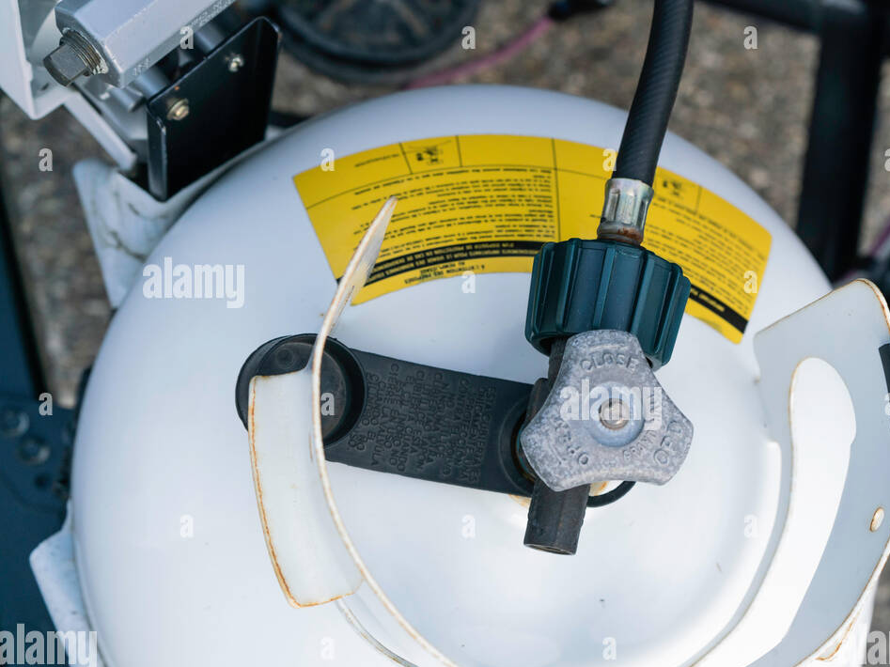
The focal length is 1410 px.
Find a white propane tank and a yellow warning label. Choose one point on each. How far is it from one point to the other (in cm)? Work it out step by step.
White propane tank: at (456, 581), depth ≈ 50.0 cm
Yellow warning label: at (524, 215), depth ≈ 55.4 cm
Difference across the image ≈ 14.1 cm
Depth difference = 55.4 - 50.0 = 5.4 cm
Total distance = √(difference across the image² + depth difference²) = √(14.1² + 5.4²) = 15.1 cm
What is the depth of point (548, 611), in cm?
50.7
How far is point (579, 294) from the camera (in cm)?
47.7
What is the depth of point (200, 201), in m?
0.575
